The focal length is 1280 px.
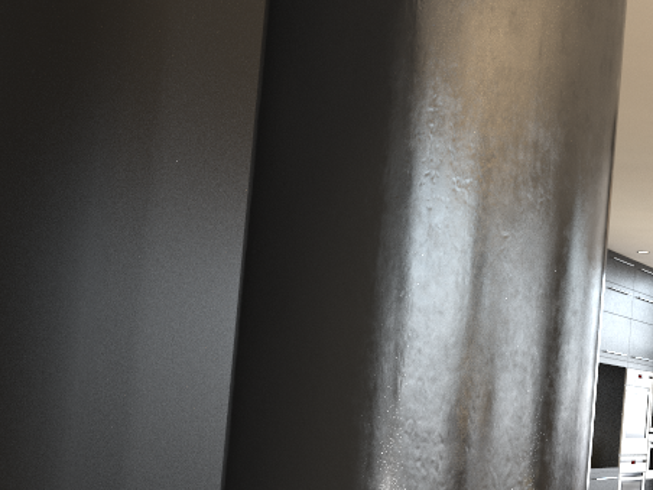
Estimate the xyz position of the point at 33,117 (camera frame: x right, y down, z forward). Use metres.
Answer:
(-0.34, -0.14, 1.51)

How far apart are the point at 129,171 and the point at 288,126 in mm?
240

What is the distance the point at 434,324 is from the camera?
1674 millimetres

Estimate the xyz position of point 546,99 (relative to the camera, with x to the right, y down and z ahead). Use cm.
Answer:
(30, -20, 174)

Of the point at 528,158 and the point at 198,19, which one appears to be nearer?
the point at 528,158

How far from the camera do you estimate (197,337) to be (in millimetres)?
2270

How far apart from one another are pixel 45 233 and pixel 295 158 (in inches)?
15.1

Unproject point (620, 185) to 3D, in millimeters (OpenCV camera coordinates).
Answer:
(1629, -329, 7017)

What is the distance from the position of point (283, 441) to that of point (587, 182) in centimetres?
56

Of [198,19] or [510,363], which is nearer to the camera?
[510,363]

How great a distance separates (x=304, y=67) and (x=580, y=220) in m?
0.44

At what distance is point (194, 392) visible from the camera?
7.46 feet

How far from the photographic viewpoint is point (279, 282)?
1774 mm

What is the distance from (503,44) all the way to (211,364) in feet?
3.08

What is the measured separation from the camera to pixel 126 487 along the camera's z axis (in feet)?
6.32

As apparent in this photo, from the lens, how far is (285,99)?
1824 mm

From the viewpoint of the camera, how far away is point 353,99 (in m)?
1.74

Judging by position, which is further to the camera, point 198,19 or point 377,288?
point 198,19

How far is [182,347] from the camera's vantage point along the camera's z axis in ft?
7.16

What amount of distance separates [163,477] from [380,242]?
67cm

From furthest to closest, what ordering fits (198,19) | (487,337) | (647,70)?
(647,70) → (198,19) → (487,337)

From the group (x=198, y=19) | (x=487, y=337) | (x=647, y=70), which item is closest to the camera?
(x=487, y=337)

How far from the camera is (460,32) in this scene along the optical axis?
1.72 m
